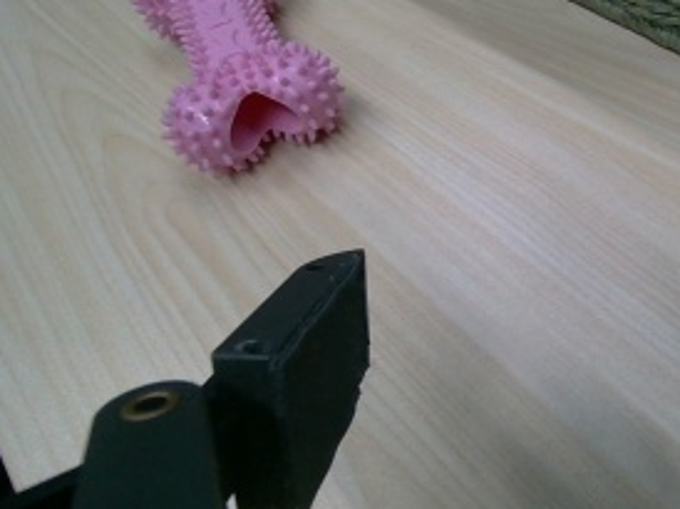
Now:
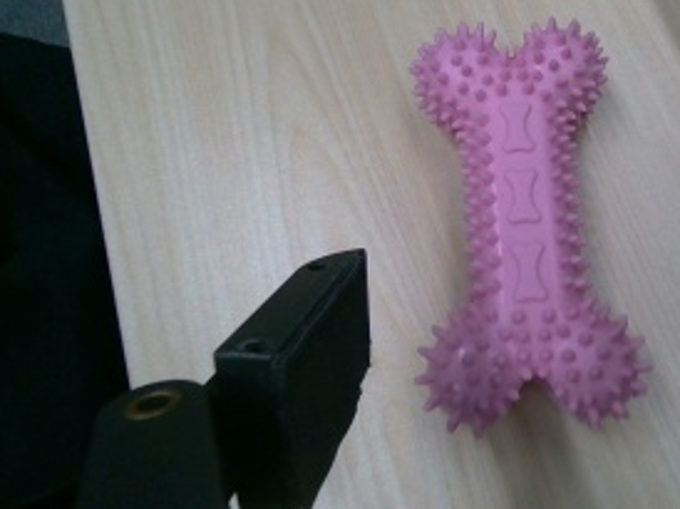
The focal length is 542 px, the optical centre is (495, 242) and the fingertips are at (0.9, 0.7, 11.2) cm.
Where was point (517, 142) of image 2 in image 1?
out of view
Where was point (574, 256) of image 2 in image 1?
[264, 32]
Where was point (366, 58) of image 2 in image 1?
[111, 36]
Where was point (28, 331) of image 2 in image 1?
out of view
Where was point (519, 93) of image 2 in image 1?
out of view
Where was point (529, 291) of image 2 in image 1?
[230, 50]
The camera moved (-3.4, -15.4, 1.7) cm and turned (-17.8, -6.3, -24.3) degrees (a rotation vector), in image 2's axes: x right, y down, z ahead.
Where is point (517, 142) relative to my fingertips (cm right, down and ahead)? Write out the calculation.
Match in image 1: out of view, so can't triangulate
Depth by eye: about 14.9 cm
Right of the camera = (x - centre x) * depth / focal length = (517 - 495) * 14.9 / 542 = 0.6 cm
Down from the camera = (y - centre y) * depth / focal length = (142 - 242) * 14.9 / 542 = -2.7 cm
From the fingertips = (right, down, depth) - fingertips = (0.6, -2.7, 14.9) - (0.9, 0.7, 11.2) = (-0.3, -3.4, 3.7) cm
If I closed now, would that point be between the fingertips? no
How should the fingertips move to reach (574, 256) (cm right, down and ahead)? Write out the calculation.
Match in image 1: (264, 32)
Lens distortion: small
Without the rotation = (264, 32) rotated by (17.8, 6.3, 24.3) degrees = (452, -266)
Shift in y = -266 - 256 = -522 px
Pixels from centre = -266 - 242 = -508 px
Depth = (focal length * move down - pixels from centre * move ahead) / shift = (542 * (-15.4) - (-508) * 1.7) / (-522) = (-8346.8 - (-863.6)) / (-522) = -7483.2 / (-522) = 14.3 cm
Right of the camera = (x - centre x) * depth / focal length = (574 - 495) * 14.3 / 542 = 2.1 cm
Down from the camera = (y - centre y) * depth / focal length = (256 - 242) * 14.3 / 542 = 0.4 cm
From the fingertips = (right, down, depth) - fingertips = (2.1, 0.4, 14.3) - (0.9, 0.7, 11.2) = (1.2, -0.3, 3.1) cm
If I closed now, would that point be between the fingertips? no
